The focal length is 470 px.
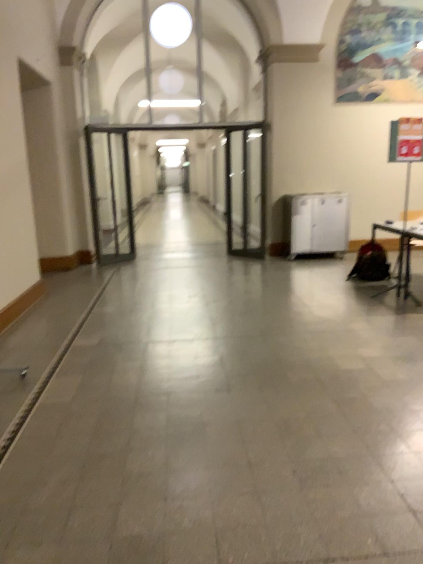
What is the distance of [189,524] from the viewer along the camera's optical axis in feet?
6.17

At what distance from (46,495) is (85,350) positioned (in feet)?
5.87

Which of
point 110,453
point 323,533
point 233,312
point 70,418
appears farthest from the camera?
point 233,312

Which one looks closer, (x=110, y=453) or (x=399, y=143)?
(x=110, y=453)

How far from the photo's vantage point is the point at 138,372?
3.36 meters

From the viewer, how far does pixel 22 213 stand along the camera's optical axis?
4.76 m

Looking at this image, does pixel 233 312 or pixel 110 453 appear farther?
pixel 233 312

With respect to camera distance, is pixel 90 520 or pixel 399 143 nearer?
pixel 90 520

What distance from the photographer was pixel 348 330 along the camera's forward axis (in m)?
4.07

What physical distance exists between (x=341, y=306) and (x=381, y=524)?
3062mm

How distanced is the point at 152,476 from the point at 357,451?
3.31ft

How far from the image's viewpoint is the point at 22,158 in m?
4.79

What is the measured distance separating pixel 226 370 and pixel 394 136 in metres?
3.00

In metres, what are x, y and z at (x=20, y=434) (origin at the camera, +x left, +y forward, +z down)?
(1.05, 2.59, 0.87)

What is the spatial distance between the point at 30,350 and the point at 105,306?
122 cm

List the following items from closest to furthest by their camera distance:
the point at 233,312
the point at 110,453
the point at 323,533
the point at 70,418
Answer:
the point at 323,533
the point at 110,453
the point at 70,418
the point at 233,312

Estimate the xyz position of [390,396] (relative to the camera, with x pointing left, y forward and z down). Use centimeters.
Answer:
(-110, 289, 74)

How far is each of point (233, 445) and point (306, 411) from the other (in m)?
0.54

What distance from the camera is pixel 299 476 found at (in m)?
2.16

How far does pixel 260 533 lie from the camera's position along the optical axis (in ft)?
5.99

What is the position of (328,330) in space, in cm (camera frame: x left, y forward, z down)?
(-102, 409, 47)

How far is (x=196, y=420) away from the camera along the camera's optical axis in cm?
268

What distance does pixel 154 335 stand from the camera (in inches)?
163
